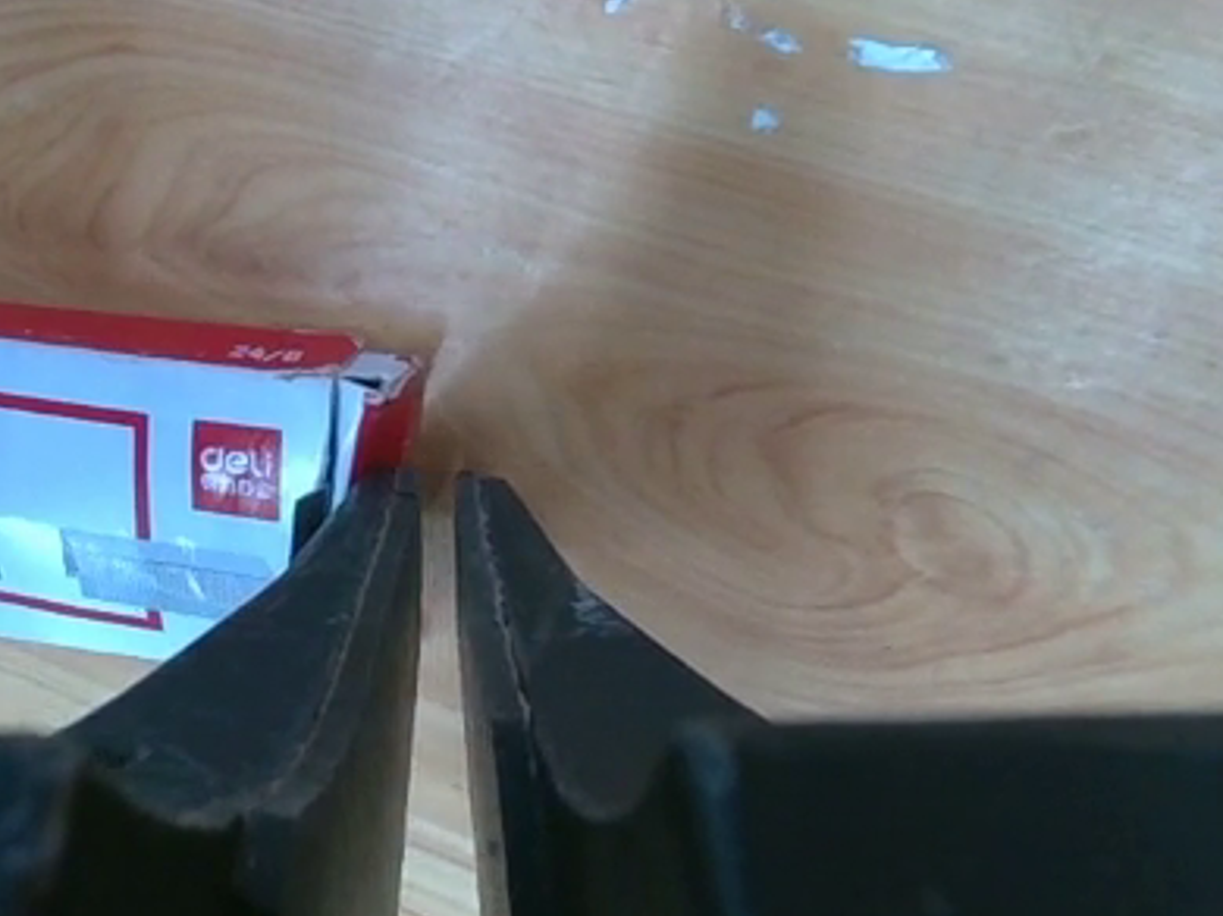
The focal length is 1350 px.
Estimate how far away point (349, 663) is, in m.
0.092
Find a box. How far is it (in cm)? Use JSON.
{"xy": [117, 456], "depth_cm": 14.7}
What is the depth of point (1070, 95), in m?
0.123
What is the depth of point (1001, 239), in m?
0.128
